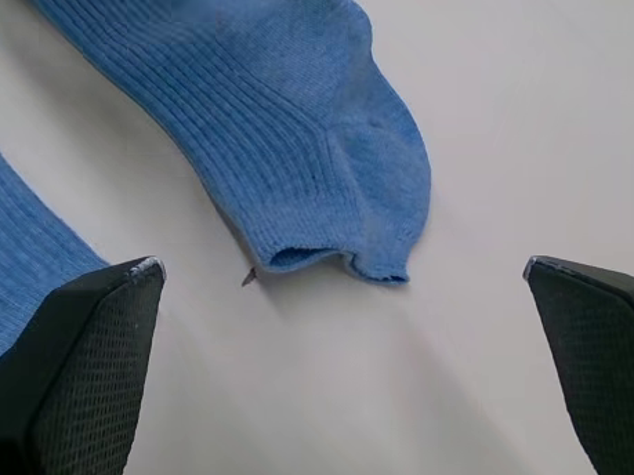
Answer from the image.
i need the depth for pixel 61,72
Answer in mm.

approx. 171 mm

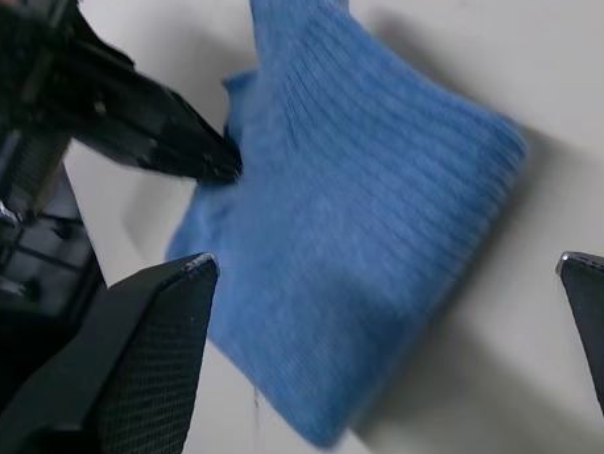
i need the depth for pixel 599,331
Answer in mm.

approx. 83 mm

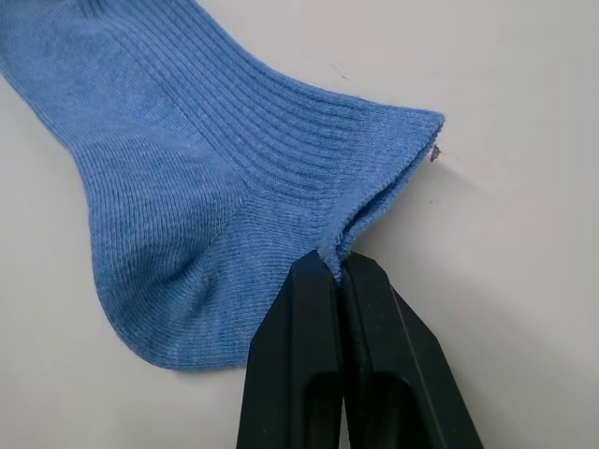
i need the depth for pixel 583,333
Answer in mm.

approx. 93 mm

